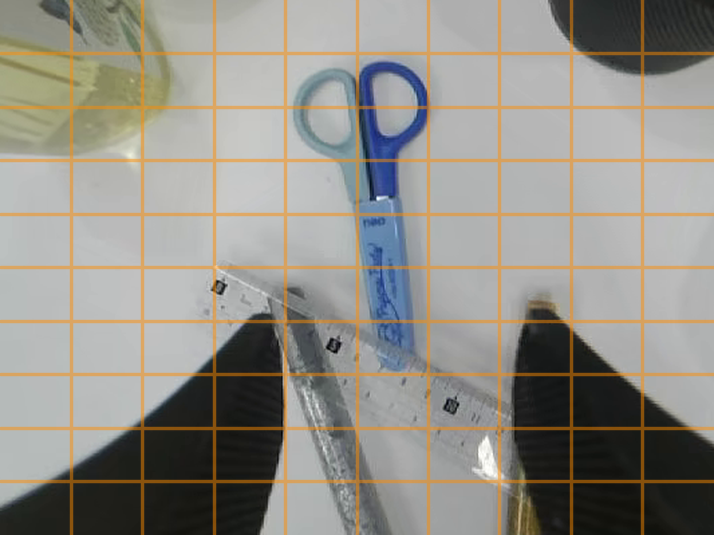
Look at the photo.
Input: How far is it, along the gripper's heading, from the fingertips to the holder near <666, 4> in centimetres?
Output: 8
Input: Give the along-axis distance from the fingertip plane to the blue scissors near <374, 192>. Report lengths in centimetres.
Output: 14
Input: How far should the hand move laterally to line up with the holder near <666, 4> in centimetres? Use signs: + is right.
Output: 8
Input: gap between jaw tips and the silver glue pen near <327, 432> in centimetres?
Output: 16
